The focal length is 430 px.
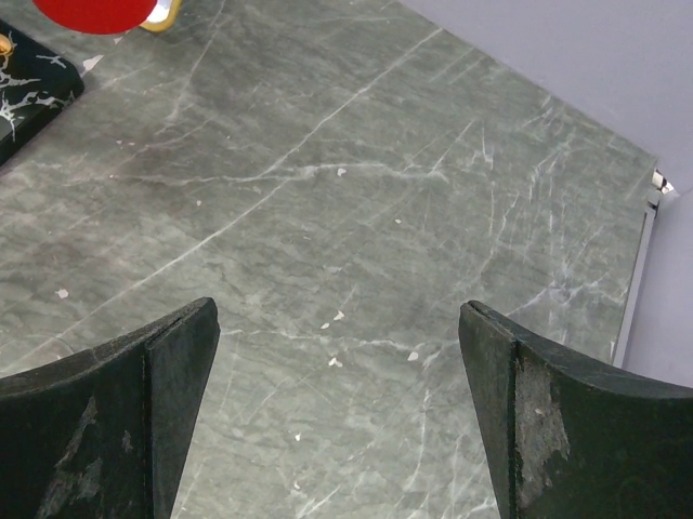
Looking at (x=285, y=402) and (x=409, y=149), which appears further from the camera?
(x=409, y=149)

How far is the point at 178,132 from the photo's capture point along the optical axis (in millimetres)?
405

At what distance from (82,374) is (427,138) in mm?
439

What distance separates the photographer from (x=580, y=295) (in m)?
0.45

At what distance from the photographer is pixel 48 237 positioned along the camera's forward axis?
1.148ft

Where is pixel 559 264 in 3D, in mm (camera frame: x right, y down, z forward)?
(221, 9, 459)

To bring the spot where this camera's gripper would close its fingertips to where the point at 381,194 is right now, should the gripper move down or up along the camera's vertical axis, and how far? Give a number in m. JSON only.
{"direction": "up", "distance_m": 0.080}

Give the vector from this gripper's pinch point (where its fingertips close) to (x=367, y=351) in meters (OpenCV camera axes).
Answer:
(0.015, 0.069, 0.232)

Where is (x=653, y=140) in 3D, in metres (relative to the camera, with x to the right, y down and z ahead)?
(0.373, -0.145, 0.525)

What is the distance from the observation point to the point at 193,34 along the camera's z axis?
443 mm

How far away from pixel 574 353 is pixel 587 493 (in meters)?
0.03

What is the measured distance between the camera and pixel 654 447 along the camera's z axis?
57 millimetres

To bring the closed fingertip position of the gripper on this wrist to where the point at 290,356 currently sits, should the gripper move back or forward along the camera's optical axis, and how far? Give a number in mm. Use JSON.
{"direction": "forward", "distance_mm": 216}

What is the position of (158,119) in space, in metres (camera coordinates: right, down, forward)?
(-0.187, -0.131, 0.404)

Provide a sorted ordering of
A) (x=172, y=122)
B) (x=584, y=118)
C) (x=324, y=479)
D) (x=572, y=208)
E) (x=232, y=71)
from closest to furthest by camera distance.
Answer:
(x=324, y=479) → (x=172, y=122) → (x=232, y=71) → (x=572, y=208) → (x=584, y=118)

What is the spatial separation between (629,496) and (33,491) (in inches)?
3.61

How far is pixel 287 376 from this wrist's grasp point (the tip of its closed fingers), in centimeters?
23.3

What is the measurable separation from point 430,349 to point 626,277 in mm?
257

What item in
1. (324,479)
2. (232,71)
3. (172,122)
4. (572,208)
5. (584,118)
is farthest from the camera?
(584,118)

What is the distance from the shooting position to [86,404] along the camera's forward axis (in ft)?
0.24

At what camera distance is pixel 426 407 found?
37.8cm

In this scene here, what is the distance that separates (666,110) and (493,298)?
1.020 ft

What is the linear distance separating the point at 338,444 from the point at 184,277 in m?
0.19

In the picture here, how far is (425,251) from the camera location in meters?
0.43

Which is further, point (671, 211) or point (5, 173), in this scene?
point (671, 211)

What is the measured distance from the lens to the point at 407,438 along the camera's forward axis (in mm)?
366

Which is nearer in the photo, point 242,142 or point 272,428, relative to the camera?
point 272,428
